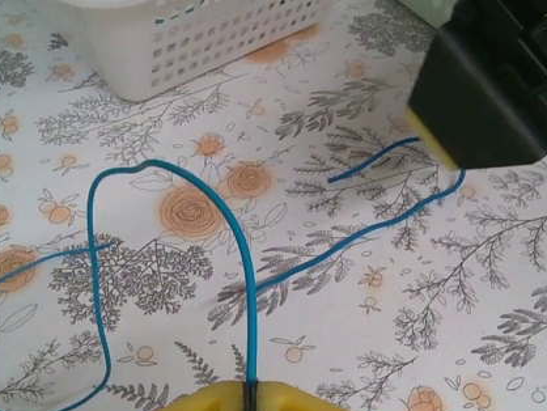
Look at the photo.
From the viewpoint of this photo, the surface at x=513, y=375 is 256 millimetres away.
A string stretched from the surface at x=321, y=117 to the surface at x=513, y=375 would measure 199 millimetres.
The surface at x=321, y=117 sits 361 millimetres from the camera.
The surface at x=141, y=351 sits 245 millimetres from the camera.
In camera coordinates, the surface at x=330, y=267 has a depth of 285 millimetres.
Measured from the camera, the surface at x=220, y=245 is 287 millimetres away.
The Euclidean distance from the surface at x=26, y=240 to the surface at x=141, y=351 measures 96 millimetres.
